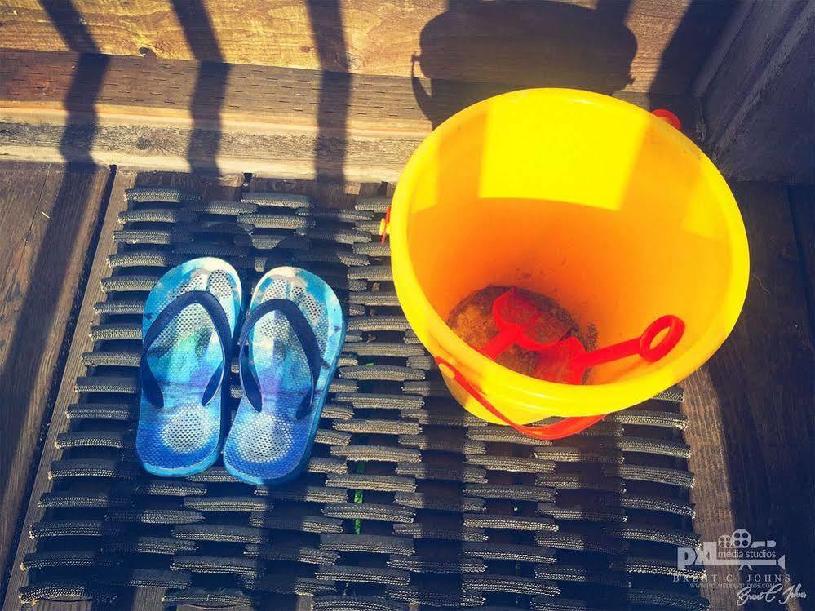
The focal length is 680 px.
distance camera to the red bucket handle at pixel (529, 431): 44cm.
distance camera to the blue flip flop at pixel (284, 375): 56cm.
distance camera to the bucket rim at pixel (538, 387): 37cm.
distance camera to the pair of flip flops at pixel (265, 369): 57cm.
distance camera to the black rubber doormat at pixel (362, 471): 54cm.
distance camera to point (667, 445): 53cm.
